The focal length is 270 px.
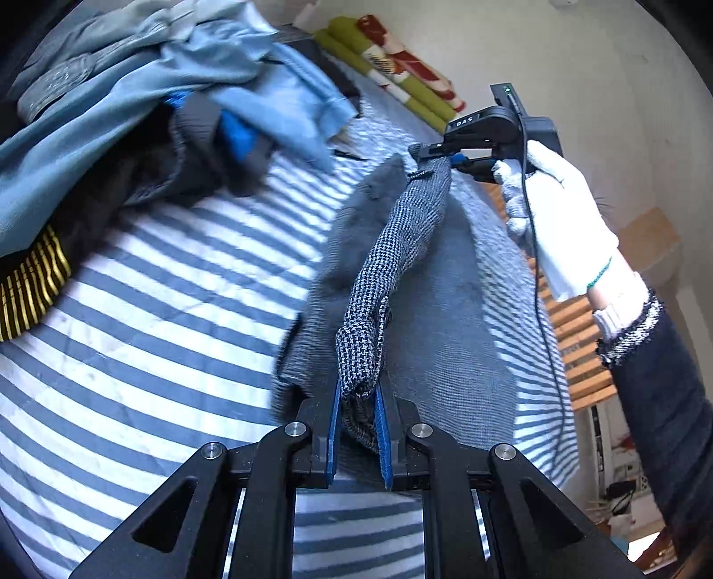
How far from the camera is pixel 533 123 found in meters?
0.20

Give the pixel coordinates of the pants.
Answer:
(392, 267)

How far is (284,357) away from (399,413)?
0.09 metres

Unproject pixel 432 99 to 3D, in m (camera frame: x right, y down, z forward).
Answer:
(0.413, -1.096, 1.169)

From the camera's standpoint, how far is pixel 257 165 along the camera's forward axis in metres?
0.21

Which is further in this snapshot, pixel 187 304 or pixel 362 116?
pixel 362 116

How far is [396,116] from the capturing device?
2.681 ft

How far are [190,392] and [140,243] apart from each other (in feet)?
0.35

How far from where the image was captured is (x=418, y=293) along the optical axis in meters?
0.29

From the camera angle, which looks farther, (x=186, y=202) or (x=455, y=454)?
(x=186, y=202)

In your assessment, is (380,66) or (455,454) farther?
(380,66)

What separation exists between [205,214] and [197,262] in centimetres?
4.6

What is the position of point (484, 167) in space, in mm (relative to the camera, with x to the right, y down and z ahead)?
(141, -147, 255)

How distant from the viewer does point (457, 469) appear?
5.7 centimetres

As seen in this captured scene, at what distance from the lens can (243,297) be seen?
0.18 metres

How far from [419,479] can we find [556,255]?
23.8 cm

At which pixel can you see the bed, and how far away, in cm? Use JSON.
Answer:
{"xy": [156, 312], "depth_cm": 13.7}

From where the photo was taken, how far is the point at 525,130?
20.4 centimetres

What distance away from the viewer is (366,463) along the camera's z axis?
0.18 meters
